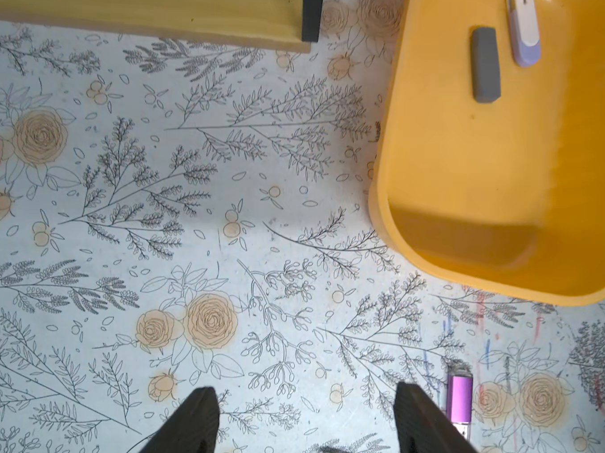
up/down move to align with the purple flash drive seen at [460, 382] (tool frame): down: 0.110 m
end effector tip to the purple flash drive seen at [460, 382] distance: 0.185 m
